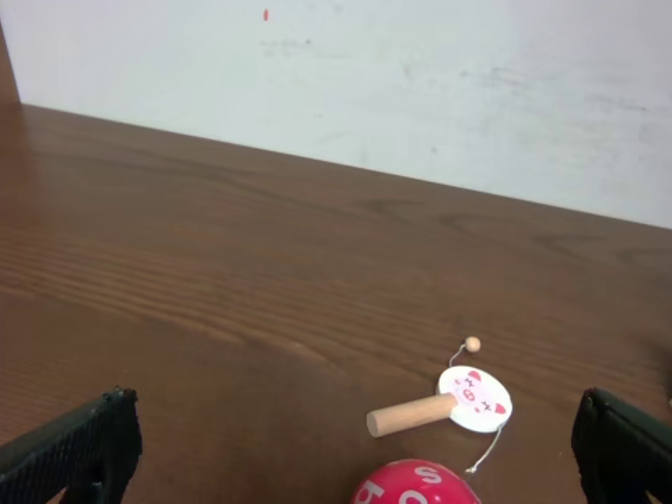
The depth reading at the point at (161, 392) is 0.28 metres.
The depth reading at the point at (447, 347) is 0.35 metres.
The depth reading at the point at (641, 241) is 0.54 metres.
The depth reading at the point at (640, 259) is 0.50 metres.
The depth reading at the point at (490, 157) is 0.57 metres.
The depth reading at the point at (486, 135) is 0.55 metres.
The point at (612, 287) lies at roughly 0.44 metres from the camera.
